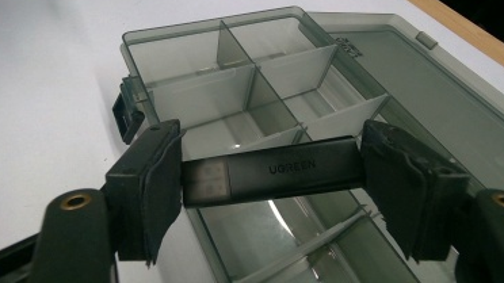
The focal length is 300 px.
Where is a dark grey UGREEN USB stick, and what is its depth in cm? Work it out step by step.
Location: (315, 167)
Opposite edges: (184, 184), (361, 161)
Apparent size = sqrt((361 - 184)**2 + (184 - 161)**2) = 178 px
Real size ~ 5.2 cm
Depth = focal length * real size / apparent size = 300 * 5.2 / 178 = 8.8 cm
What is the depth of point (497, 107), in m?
0.24
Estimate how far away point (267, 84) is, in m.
0.16
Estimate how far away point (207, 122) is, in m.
0.19
